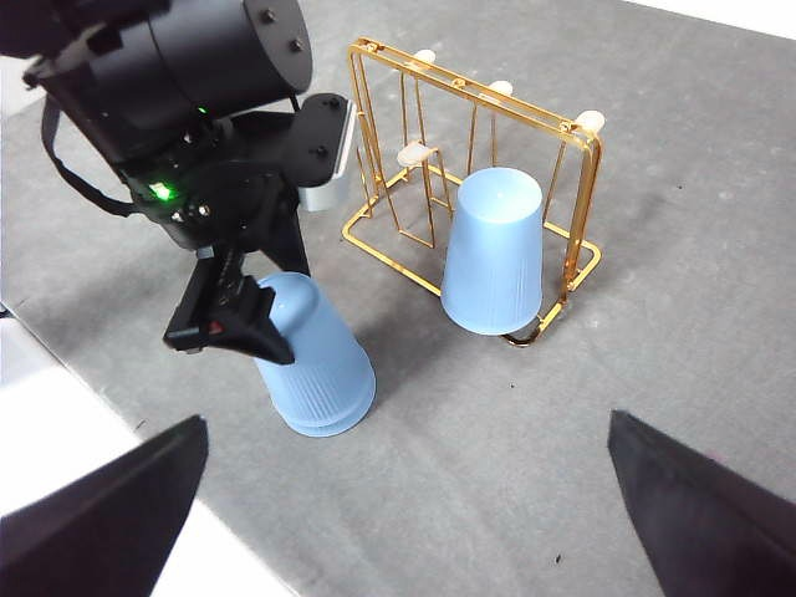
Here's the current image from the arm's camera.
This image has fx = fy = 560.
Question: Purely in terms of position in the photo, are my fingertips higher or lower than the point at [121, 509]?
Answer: Higher.

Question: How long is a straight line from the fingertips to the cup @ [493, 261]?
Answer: 265 millimeters.

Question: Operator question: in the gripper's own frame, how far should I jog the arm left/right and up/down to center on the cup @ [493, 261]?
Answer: Right 57 millimeters and down 42 millimeters.

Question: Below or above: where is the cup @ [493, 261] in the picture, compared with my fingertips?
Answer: Above.

